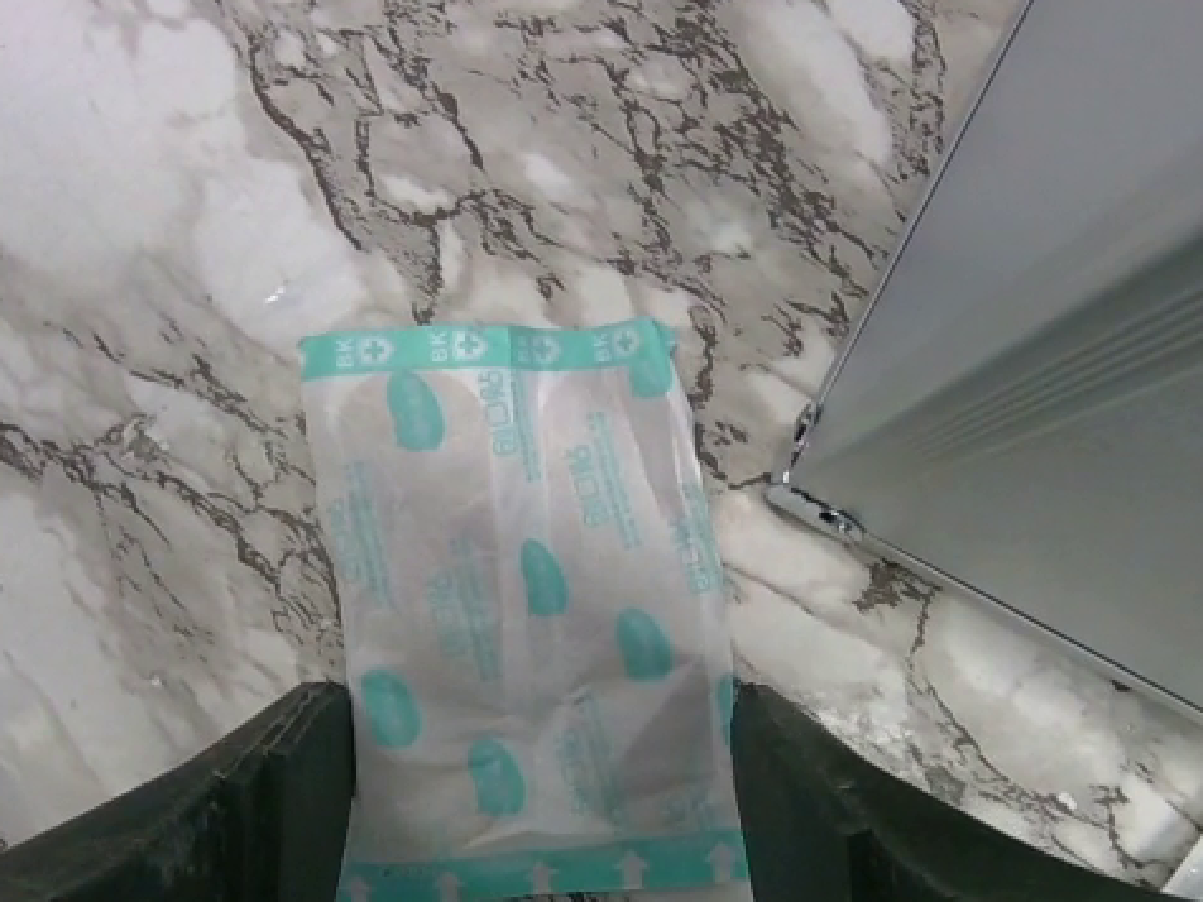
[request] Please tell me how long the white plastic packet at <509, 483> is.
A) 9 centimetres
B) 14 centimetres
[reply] A
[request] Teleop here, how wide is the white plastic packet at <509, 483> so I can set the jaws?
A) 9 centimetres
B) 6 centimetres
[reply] B
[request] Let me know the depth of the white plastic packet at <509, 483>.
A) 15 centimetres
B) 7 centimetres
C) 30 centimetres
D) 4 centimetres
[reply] A
